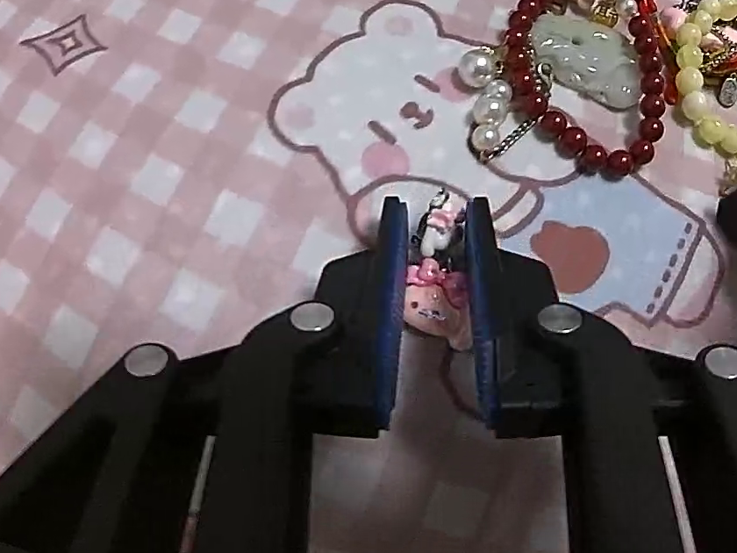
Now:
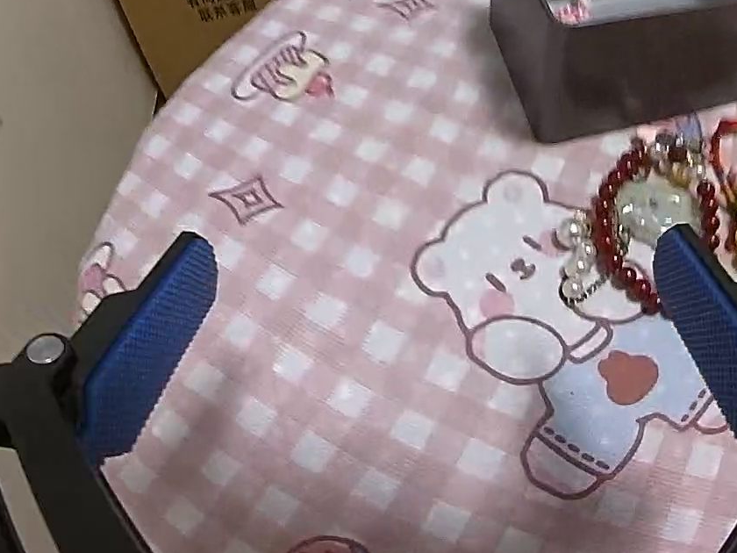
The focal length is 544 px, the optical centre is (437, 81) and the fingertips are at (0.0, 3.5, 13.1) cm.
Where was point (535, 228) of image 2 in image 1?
[429, 65]
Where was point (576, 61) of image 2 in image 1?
out of view
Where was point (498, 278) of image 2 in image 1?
[385, 127]
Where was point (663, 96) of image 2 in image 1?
out of view
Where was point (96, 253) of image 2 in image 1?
out of view
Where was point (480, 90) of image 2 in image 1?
out of view
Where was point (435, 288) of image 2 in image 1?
[301, 141]
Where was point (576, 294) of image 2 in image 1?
[491, 145]
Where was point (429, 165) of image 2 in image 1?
out of view
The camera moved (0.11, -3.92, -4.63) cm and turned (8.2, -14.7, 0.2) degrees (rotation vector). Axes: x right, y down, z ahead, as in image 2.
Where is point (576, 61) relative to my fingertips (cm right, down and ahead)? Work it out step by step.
In image 1: out of view, so can't triangulate
Depth ≈ 20.1 cm
Right of the camera = (x − centre x) × depth ÷ focal length = (576 − 437) × 20.1 ÷ 544 = 5.1 cm
Down from the camera = (y − centre y) × depth ÷ focal length = (61 − 81) × 20.1 ÷ 544 = -0.7 cm
From the fingertips = (right, down, depth) − fingertips = (5.1, -0.7, 20.1) − (0.0, 3.5, 13.1) = (5.1, -4.2, 7.0) cm
Between the fingers? no
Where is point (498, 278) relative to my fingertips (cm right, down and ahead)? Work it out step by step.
In image 1: (385, 127)
Lens distortion: too large to triangulate
Depth ≈ 19.0 cm
Right of the camera ≈ 2.3 cm
Down from the camera ≈ 7.3 cm
From the fingertips = (right, down, depth) − fingertips = (2.3, 7.3, 19.0) − (0.0, 3.5, 13.1) = (2.3, 3.8, 5.9) cm
Between the fingers? no
